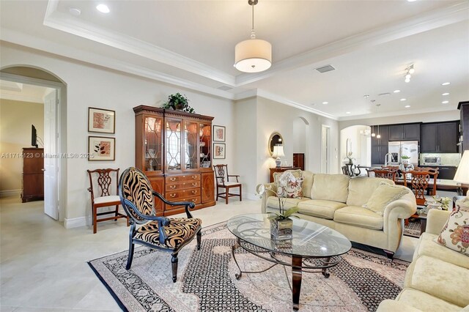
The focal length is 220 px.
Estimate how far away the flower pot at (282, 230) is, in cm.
209.8
